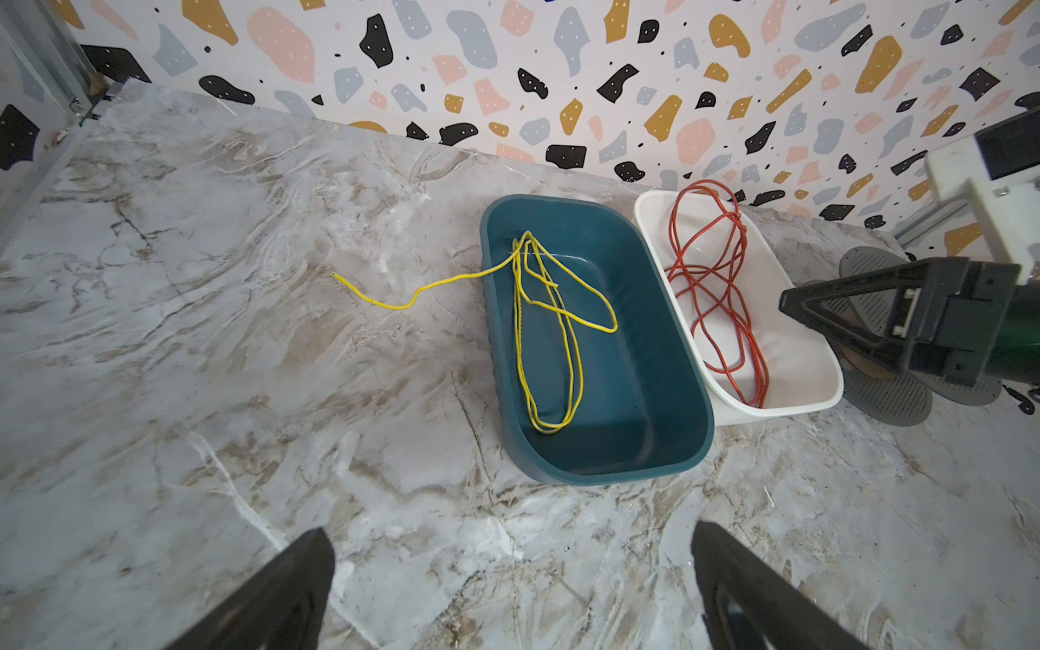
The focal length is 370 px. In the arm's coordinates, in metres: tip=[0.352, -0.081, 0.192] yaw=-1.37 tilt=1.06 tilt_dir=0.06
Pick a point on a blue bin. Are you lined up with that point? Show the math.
Blue bin: at (637, 434)
Where the gripper would land if it went straight down: (440, 580)
Error right in the image: about 0.162 m
Error up in the image: about 0.103 m
Image right, in the arm's axes = (cos(yaw), sin(yaw)) = (cos(-1.37), sin(-1.37)) = (0.199, -0.980)
Image up, in the arm's axes = (-sin(yaw), cos(yaw)) = (0.980, 0.199)
Move = error right * image right + error up * image up = 0.162 * (0.199, -0.980) + 0.103 * (0.980, 0.199) = (0.133, -0.138) m
Goal = tip + move = (0.352, -0.081) + (0.133, -0.138) = (0.485, -0.219) m
Distance to move = sqrt(0.133^2 + (-0.138)^2) = 0.192 m
Lined up (within 0.02 m)? 0.192 >= 0.02, so no
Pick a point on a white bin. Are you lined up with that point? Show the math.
White bin: at (807, 382)
Where the gripper would land if it went straight down: (440, 580)
Error right in the image: about 0.333 m
Error up in the image: about 0.153 m
Image right, in the arm's axes = (cos(yaw), sin(yaw)) = (cos(-1.37), sin(-1.37)) = (0.199, -0.980)
Image up, in the arm's axes = (-sin(yaw), cos(yaw)) = (0.980, 0.199)
Move = error right * image right + error up * image up = 0.333 * (0.199, -0.980) + 0.153 * (0.980, 0.199) = (0.216, -0.296) m
Goal = tip + move = (0.352, -0.081) + (0.216, -0.296) = (0.568, -0.377) m
Distance to move = sqrt(0.216^2 + (-0.296)^2) = 0.366 m
Lined up (within 0.02 m)? 0.366 >= 0.02, so no
